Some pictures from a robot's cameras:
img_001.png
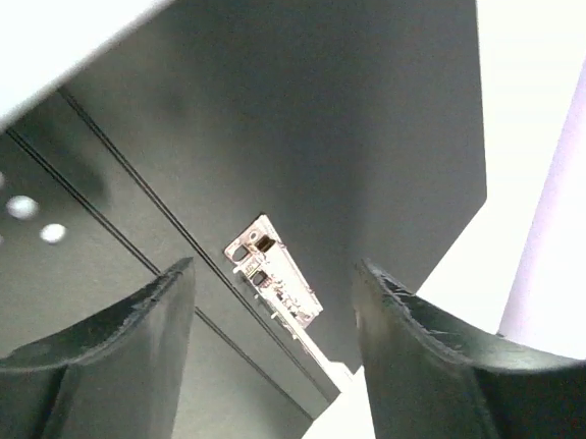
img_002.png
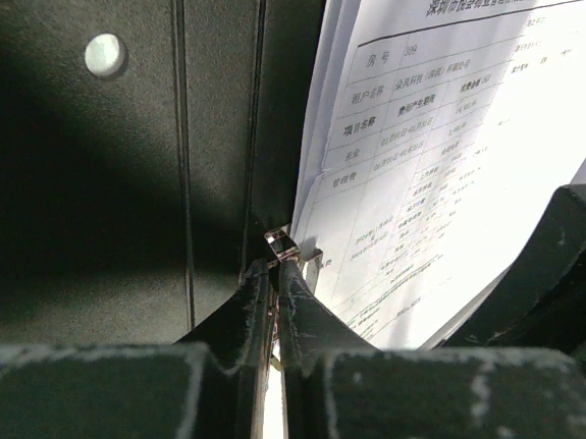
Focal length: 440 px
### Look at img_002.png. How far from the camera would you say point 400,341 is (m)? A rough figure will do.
0.34 metres

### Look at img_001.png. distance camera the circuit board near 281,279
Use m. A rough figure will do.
0.24 metres

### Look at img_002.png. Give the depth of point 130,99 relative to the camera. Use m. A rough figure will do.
0.08 metres

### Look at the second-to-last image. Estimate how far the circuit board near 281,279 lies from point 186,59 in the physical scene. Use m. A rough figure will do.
0.13 metres

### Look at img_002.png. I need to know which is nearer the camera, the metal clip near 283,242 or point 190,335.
point 190,335

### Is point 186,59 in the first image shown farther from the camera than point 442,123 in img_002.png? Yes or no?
no

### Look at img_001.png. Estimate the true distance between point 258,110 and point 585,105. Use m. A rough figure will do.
0.45 metres

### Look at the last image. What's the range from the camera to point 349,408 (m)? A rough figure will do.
0.03 metres

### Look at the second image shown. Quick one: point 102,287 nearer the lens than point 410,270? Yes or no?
yes

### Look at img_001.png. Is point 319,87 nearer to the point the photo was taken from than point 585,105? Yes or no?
yes

